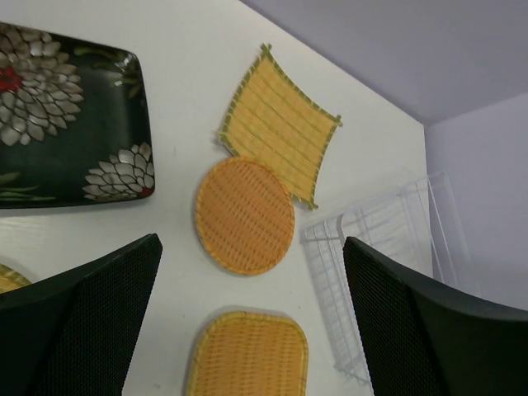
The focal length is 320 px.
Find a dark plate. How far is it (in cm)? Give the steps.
Position in the image: (76, 143)
Endpoints: (77, 40), (77, 204)
Apparent size = 204 - 40 = 164 px
Actual size ≈ 19.2 cm
Distance = focal length * actual size / apparent size = 320 * 19.2 / 164 = 37.5 cm
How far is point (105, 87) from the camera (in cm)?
39.0
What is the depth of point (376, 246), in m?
0.701
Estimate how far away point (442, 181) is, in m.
0.905
